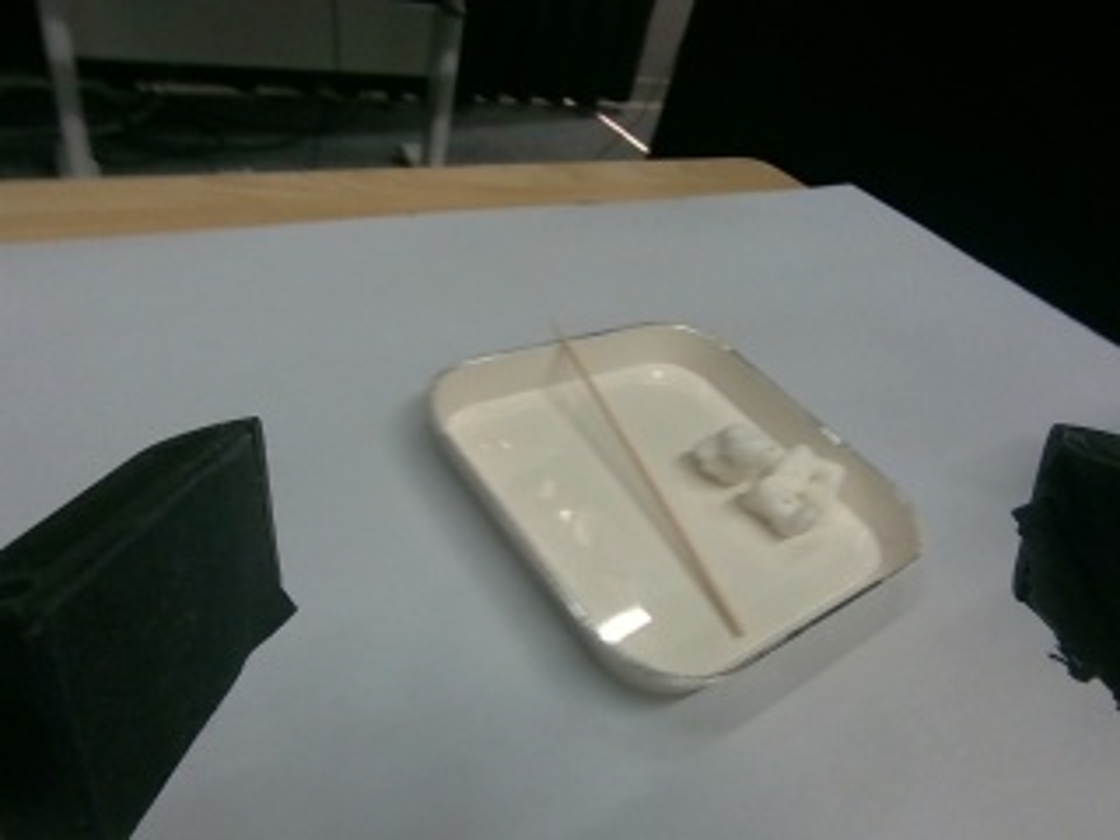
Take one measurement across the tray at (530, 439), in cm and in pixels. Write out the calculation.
Real span ≈ 14.4 cm
Edges: (577, 341), (792, 635)
Span in the image = √((792 − 577)² + (635 − 341)²) = 364 px
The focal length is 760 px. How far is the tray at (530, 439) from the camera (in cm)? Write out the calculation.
Depth = focal length × real span / span in the image = 760 × 14.4 / 364 = 30.1 cm
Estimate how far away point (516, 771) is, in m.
0.193
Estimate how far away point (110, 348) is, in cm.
27.4
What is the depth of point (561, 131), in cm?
236.5
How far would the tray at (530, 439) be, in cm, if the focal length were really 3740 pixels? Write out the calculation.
Depth = focal length × real span / span in the image = 3740 × 14.4 / 364 = 148.0 cm
